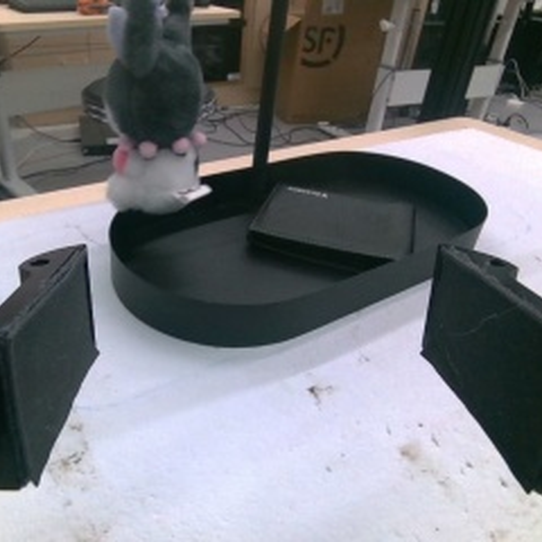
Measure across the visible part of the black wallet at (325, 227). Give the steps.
Actual size ≈ 11.2 cm
Edges: (256, 216), (412, 241)
Size in pixels = √((412 - 256)² + (241 - 216)²) = 158 px
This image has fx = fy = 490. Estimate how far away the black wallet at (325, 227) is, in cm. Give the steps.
Depth = focal length · actual size / size in pixels = 490 · 11.2 / 158 = 34.7 cm
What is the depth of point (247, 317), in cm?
25.8
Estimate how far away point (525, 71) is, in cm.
346.6
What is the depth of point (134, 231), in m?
0.350
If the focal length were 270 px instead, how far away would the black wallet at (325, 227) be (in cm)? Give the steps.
Depth = focal length · actual size / size in pixels = 270 · 11.2 / 158 = 19.1 cm
